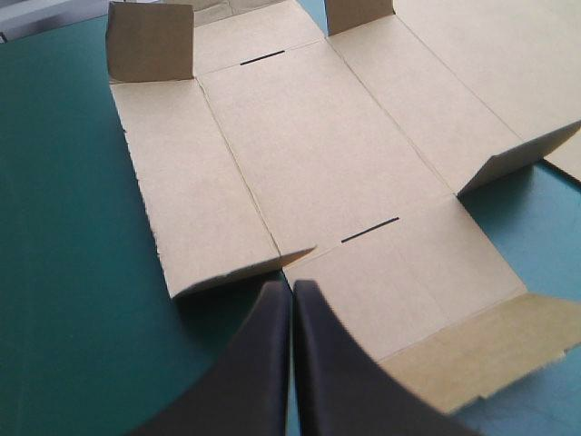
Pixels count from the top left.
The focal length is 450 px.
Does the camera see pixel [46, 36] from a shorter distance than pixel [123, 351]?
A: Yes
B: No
B

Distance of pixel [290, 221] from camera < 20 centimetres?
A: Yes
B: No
B

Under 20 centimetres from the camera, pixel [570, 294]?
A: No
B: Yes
A

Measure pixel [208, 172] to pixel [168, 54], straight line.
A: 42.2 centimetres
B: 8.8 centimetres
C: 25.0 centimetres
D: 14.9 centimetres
D

